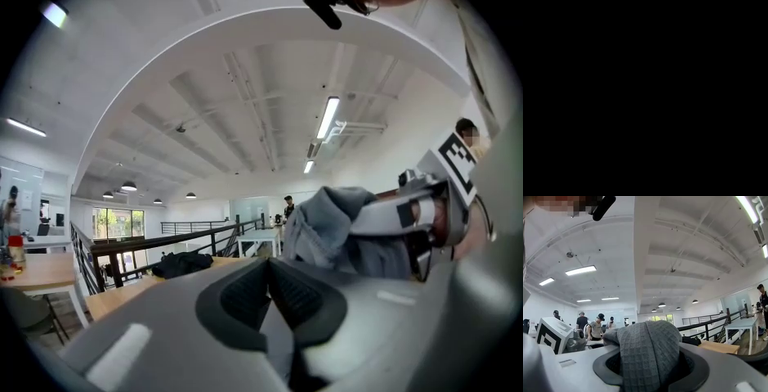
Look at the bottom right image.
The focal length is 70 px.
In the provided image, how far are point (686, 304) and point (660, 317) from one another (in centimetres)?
308.9

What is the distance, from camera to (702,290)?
552.7 centimetres

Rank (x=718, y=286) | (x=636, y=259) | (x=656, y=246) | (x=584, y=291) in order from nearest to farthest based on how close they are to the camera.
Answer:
(x=636, y=259)
(x=656, y=246)
(x=718, y=286)
(x=584, y=291)

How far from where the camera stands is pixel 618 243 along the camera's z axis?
2.31 metres

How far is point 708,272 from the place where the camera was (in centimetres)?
393.8

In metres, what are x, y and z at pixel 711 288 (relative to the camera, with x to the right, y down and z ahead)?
(5.394, -0.642, 4.752)

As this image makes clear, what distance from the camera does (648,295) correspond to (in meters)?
6.28

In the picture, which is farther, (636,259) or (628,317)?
(628,317)

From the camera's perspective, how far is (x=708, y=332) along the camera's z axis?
131.4 cm

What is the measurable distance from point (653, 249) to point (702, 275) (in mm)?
3993

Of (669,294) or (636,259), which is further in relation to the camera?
(669,294)

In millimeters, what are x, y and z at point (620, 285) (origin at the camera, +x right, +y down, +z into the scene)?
(-1759, -634, 5112)

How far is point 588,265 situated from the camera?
9.728ft

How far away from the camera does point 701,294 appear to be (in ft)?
18.57

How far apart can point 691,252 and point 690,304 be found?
18.321 ft

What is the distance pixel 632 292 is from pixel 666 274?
10.877 feet

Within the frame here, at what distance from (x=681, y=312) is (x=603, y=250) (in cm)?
808.3

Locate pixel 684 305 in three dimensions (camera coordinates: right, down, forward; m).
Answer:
(4.110, 1.162, 7.047)

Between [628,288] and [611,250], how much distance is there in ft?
11.12

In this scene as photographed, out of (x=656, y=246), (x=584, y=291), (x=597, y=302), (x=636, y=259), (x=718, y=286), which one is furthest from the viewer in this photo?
(x=597, y=302)

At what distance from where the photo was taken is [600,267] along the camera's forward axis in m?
3.29

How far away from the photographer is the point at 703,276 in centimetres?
437.1

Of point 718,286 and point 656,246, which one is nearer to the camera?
point 656,246
